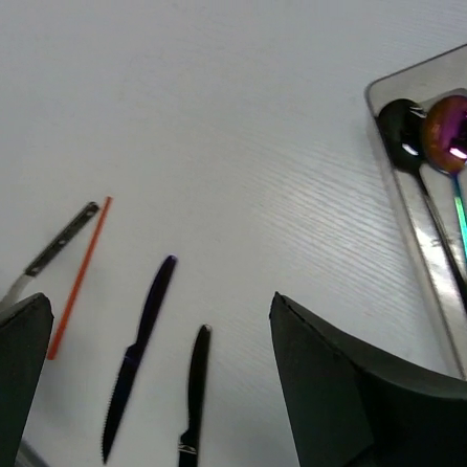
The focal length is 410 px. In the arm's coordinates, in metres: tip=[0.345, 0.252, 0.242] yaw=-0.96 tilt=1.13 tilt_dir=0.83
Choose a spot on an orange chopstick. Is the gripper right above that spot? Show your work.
Orange chopstick: pixel (90, 248)
Where the gripper would land: (281, 324)
Offset right in the picture ~ -0.201 m
Offset up in the picture ~ 0.083 m
Picture right, in the arm's axes = (cos(yaw), sin(yaw)) = (cos(-0.96), sin(-0.96)) = (0.574, -0.819)
Picture up, in the arm's axes = (-sin(yaw), cos(yaw)) = (0.819, 0.574)
Move = offset right * picture right + offset up * picture up = -0.201 * (0.574, -0.819) + 0.083 * (0.819, 0.574) = (-0.047, 0.212) m
Target = tip + move = (0.345, 0.252) + (-0.047, 0.212) = (0.298, 0.464) m
Length of the move = sqrt((-0.047)**2 + 0.212**2) = 0.217 m
Lined up (within 0.02 m)? 0.217 >= 0.02, so no
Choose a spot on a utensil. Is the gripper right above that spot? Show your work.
Utensil: pixel (132, 358)
Where the gripper would land: (281, 324)
Offset right in the picture ~ -0.147 m
Offset up in the picture ~ -0.032 m
Picture right, in the arm's axes = (cos(yaw), sin(yaw)) = (cos(-0.96), sin(-0.96)) = (0.574, -0.819)
Picture up, in the arm's axes = (-sin(yaw), cos(yaw)) = (0.819, 0.574)
Move = offset right * picture right + offset up * picture up = -0.147 * (0.574, -0.819) + (-0.032) * (0.819, 0.574) = (-0.111, 0.102) m
Target = tip + move = (0.345, 0.252) + (-0.111, 0.102) = (0.234, 0.354) m
Length of the move = sqrt((-0.111)**2 + 0.102**2) = 0.151 m
Lined up (within 0.02 m)? 0.151 >= 0.02, so no
